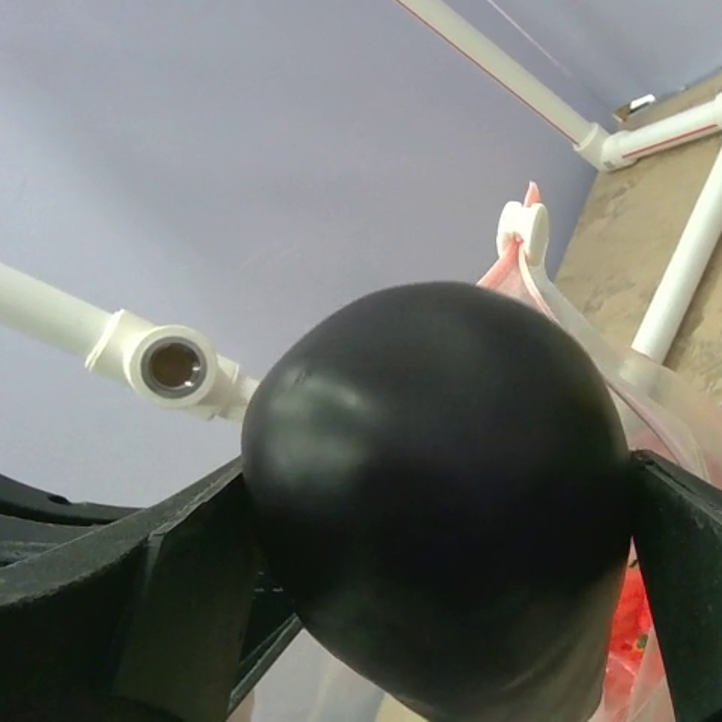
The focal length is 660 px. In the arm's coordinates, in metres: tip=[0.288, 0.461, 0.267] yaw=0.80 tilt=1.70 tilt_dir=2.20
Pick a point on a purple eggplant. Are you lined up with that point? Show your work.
Purple eggplant: pixel (439, 452)
Going straight down, the gripper lands: right of the picture
Offset right in the picture ~ 0.029 m, after correcting for the viewing angle (in raw pixels, the point is left of the landing spot)
Offset up in the picture ~ -0.029 m
Picture right, in the arm's axes = (cos(yaw), sin(yaw)) = (cos(0.80), sin(0.80)) = (0.697, 0.717)
Picture up, in the arm's axes = (-sin(yaw), cos(yaw)) = (-0.717, 0.697)
Move = offset right * picture right + offset up * picture up = 0.029 * (0.697, 0.717) + (-0.029) * (-0.717, 0.697) = (0.041, 0.001) m
New position = tip + move = (0.288, 0.461) + (0.041, 0.001) = (0.329, 0.462) m
Distance to move = sqrt(0.041**2 + 0.001**2) = 0.041 m
Lined up (within 0.02 m)? 0.041 >= 0.02, so no
